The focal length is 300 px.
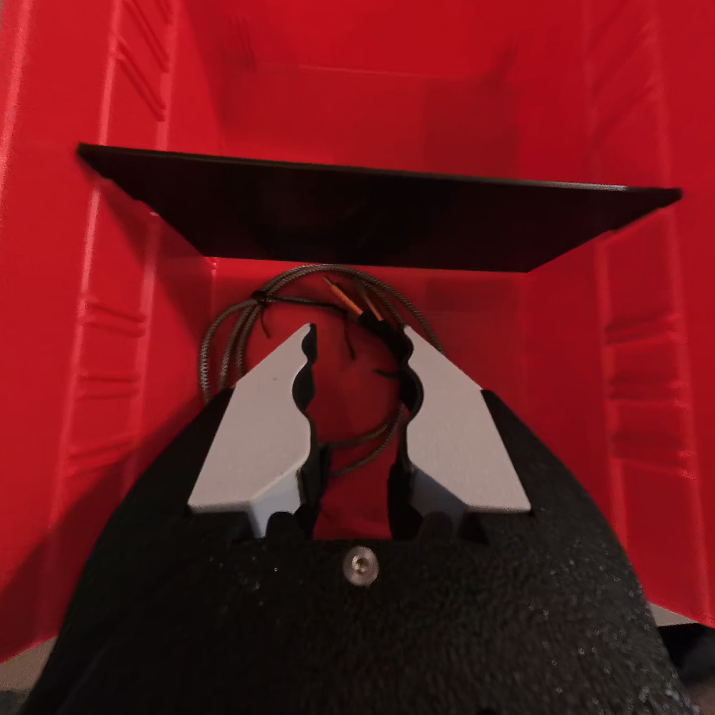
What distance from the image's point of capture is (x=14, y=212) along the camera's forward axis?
7.6 centimetres

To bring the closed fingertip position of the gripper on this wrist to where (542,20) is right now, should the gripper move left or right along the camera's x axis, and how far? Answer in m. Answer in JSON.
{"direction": "right", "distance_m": 0.102}

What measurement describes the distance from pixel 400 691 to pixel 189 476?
0.179 feet

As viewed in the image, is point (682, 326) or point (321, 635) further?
point (682, 326)

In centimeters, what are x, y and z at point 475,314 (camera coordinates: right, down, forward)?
(7.1, -2.6, 18.0)

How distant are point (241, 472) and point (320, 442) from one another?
0.330 feet

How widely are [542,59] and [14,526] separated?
0.989 ft

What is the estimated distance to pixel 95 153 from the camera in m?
0.089

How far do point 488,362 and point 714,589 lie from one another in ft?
0.375

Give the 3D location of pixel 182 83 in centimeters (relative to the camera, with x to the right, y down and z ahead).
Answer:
(-8.1, -12.6, 13.8)

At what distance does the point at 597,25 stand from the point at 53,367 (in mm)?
259

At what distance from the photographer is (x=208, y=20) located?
0.157 metres

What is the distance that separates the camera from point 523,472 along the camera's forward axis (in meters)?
0.069

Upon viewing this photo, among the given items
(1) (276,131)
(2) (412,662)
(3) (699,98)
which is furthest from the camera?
(1) (276,131)

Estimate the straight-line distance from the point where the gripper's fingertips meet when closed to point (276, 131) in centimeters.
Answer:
13.5

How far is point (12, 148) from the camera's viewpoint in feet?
0.246

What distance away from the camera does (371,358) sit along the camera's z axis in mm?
175

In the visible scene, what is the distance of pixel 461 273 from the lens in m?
0.182

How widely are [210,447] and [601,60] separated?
22.6 cm

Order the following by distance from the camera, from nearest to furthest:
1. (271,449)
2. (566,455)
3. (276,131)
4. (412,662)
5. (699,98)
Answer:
(412,662) < (271,449) < (699,98) < (566,455) < (276,131)

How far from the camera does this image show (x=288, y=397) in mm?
90

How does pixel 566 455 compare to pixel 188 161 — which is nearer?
pixel 188 161

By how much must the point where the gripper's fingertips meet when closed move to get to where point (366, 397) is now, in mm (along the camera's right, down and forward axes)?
(5, 39, 20)

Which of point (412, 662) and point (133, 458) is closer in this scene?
point (412, 662)

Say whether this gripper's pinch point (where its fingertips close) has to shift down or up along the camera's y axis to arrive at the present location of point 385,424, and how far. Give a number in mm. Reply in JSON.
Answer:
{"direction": "down", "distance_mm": 53}

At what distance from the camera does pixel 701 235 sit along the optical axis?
3.95 inches

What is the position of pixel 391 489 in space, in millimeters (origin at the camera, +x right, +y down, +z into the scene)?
(19, 73, 166)
